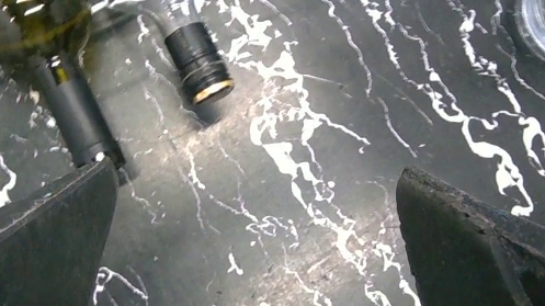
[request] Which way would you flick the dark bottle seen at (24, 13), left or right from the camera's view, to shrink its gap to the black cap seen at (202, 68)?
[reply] Right
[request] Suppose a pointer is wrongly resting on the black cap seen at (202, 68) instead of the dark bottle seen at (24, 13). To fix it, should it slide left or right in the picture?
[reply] Left
